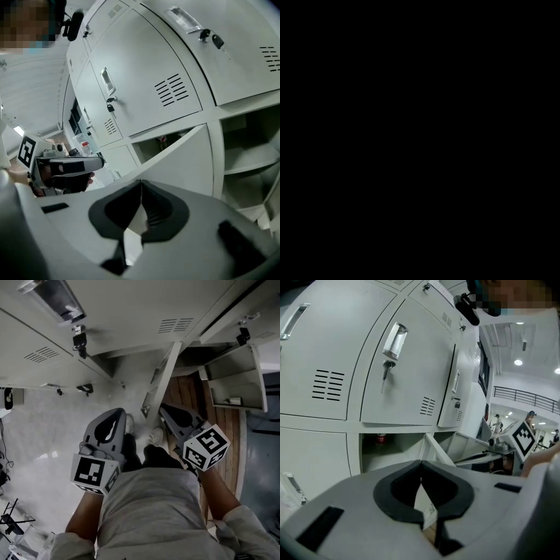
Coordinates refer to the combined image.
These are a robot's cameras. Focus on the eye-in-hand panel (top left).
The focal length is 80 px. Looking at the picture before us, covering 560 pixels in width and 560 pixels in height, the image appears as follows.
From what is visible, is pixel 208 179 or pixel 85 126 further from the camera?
pixel 85 126

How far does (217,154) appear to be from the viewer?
16.9 centimetres

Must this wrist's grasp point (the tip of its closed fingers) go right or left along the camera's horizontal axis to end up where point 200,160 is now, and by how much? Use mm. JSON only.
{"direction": "right", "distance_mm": 136}

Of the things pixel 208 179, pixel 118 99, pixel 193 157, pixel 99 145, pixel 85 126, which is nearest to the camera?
pixel 193 157

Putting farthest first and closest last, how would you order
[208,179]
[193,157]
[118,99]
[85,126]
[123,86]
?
[85,126]
[118,99]
[123,86]
[208,179]
[193,157]

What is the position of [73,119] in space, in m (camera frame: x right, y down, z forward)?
(-2.682, -0.814, 2.739)

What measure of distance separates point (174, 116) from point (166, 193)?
0.595ft

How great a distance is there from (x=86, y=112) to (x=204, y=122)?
572 mm

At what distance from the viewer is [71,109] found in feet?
7.890

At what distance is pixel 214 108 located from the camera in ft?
0.459

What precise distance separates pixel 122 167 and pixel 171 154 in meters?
0.376

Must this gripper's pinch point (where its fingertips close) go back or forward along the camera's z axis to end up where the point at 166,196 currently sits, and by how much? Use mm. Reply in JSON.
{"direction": "back", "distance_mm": 44}

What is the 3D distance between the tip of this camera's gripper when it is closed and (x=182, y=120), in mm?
173

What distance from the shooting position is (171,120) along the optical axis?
0.204 meters

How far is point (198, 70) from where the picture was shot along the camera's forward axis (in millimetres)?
123

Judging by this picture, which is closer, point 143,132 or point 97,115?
point 143,132

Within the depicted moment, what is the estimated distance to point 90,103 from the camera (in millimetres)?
384

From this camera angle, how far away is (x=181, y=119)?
19.1 centimetres

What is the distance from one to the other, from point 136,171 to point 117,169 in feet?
1.383

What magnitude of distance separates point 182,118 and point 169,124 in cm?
3.8

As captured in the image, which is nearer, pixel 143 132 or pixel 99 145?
pixel 143 132

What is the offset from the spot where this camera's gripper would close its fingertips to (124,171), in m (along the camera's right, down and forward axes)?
(-0.086, 0.130, 0.350)

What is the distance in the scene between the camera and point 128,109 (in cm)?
25.7

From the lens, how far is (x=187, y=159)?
0.454 ft

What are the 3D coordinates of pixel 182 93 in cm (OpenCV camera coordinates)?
(10.0, -10.9, 16.4)

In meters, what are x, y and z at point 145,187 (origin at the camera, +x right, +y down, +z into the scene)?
(0.007, 0.060, 0.094)

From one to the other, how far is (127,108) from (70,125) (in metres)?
4.155
